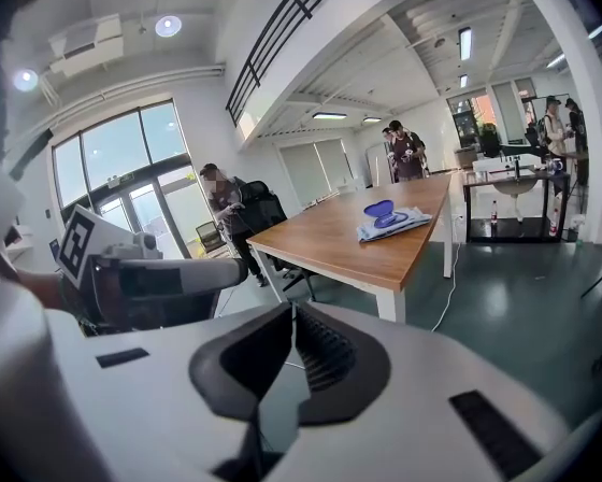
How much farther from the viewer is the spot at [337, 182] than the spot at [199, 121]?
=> Around 282 centimetres
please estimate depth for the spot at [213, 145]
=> Around 321 centimetres
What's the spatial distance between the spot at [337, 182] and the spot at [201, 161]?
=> Around 452 centimetres
